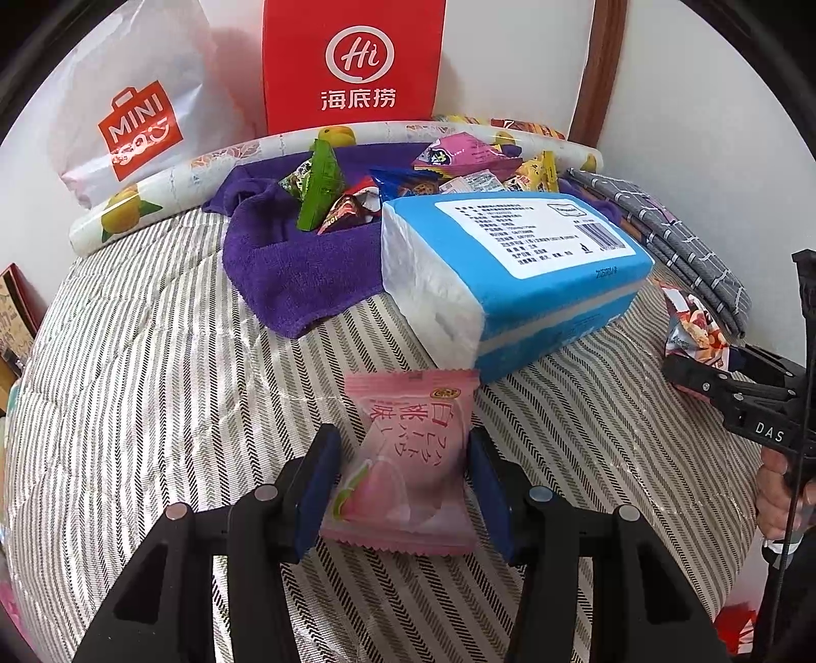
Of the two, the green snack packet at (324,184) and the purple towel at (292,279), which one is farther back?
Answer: green snack packet
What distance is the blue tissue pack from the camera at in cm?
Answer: 10.6
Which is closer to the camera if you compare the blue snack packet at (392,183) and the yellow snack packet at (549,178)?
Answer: blue snack packet
